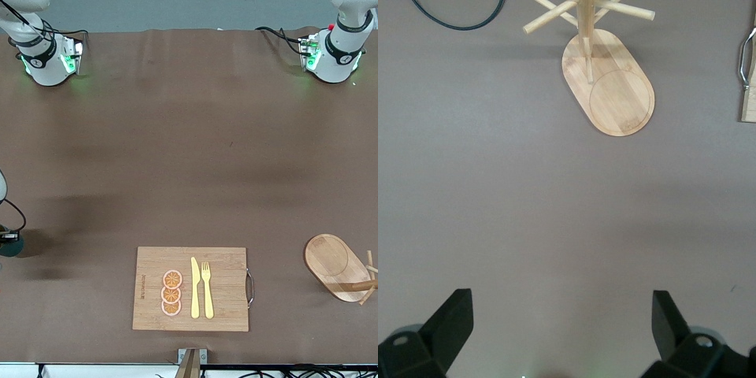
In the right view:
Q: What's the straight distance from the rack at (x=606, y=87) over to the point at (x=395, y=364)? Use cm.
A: 57.9
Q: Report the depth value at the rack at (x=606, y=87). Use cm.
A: 59.8
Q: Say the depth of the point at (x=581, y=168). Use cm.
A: 63.3
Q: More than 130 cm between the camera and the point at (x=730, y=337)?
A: No
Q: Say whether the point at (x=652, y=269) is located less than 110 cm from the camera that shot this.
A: Yes
